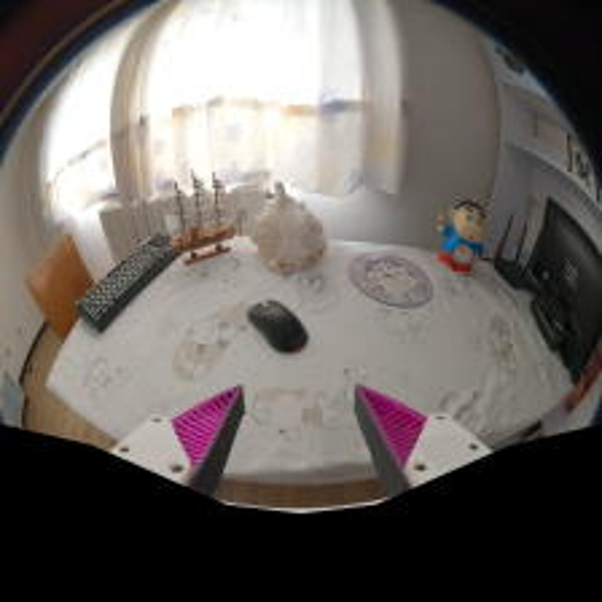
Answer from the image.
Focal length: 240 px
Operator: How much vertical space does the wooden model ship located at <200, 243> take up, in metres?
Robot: 0.117
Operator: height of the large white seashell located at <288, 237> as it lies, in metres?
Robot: 0.136
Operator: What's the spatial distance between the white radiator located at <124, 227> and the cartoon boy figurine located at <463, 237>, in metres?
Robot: 1.271
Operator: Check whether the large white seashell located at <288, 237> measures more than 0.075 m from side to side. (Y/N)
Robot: Y.
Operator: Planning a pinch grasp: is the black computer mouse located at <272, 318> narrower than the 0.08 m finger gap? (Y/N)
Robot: Y.
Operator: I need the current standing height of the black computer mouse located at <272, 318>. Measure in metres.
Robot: 0.026
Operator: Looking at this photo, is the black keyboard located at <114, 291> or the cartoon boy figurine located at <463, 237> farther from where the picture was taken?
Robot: cartoon boy figurine
